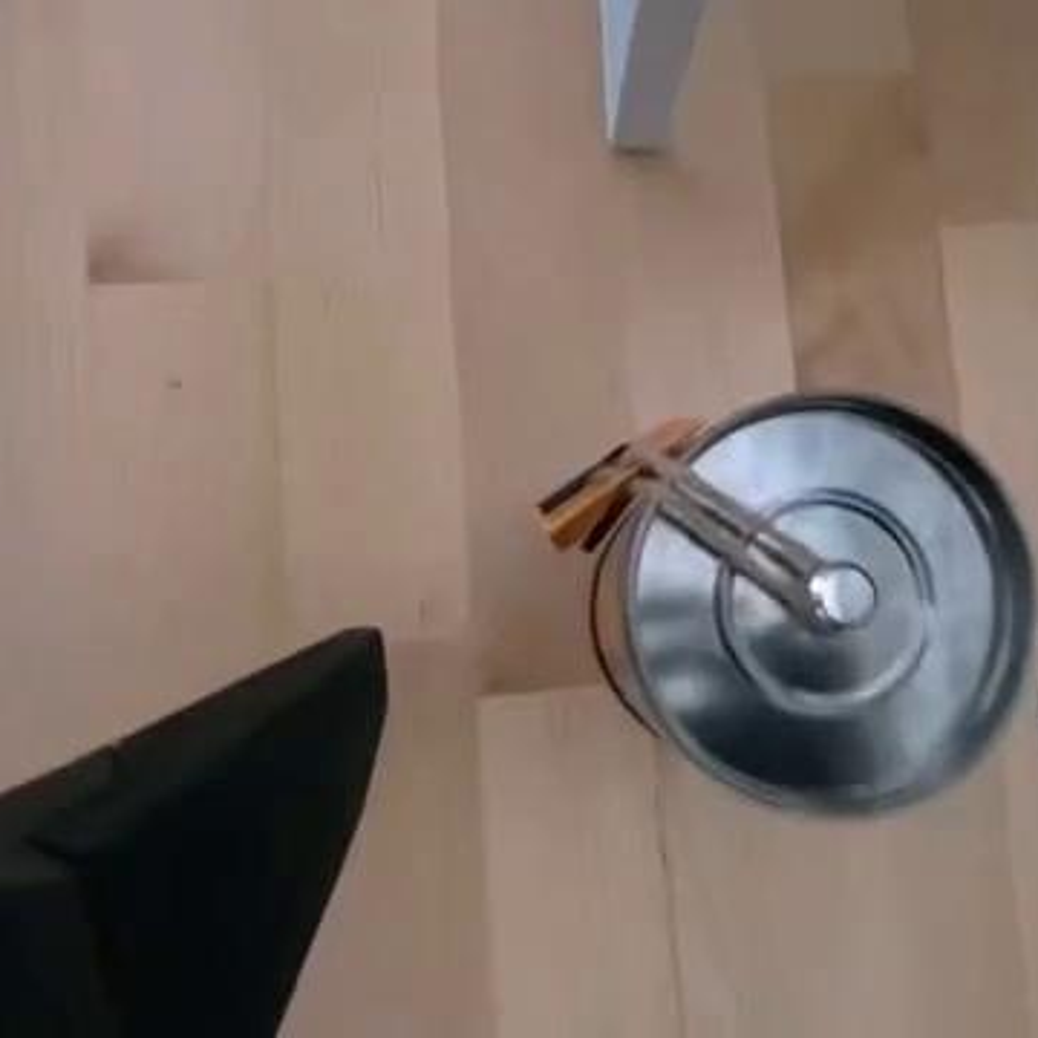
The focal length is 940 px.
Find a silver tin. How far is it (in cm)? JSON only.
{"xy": [837, 722], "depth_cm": 15.7}
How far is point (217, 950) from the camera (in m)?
0.07
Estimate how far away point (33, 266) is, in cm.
24.2
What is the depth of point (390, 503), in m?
0.24
